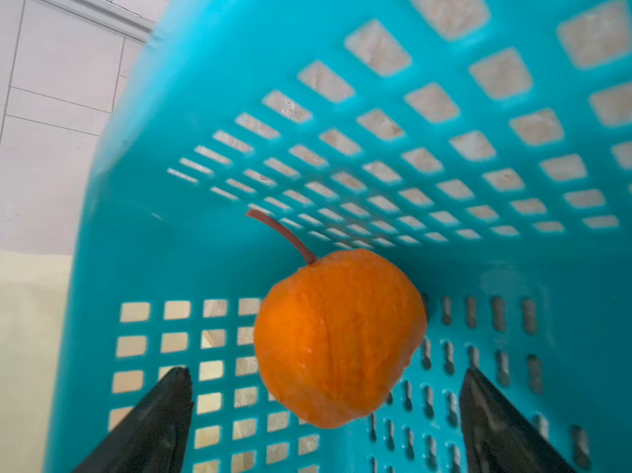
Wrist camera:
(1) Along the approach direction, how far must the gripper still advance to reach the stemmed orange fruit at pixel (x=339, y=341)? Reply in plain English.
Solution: 10 millimeters from the fingertips.
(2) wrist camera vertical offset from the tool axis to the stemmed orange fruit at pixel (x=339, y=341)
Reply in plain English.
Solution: About 4 millimeters up.
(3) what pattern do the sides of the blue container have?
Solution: rows of small cut-out holes
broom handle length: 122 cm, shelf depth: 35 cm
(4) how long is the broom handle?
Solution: the broom handle is 122 cm long.
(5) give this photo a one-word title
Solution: fruit
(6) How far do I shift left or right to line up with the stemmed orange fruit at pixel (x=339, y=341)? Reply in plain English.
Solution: 5 millimeters to the right or so.
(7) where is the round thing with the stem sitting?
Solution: it's inside the blue basket, between the gripper's two dark fingers.
